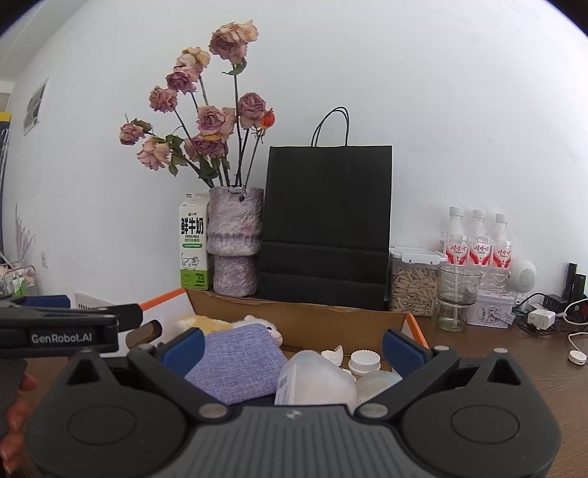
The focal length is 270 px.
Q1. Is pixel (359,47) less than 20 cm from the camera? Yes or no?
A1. No

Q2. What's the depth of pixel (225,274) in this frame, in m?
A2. 0.598 m.

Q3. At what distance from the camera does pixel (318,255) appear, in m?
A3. The camera is 0.529 m from pixel (318,255).

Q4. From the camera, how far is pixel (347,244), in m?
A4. Looks like 0.509 m.

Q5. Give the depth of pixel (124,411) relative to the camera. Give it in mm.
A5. I'd say 47 mm.

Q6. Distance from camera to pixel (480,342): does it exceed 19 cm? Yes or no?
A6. Yes

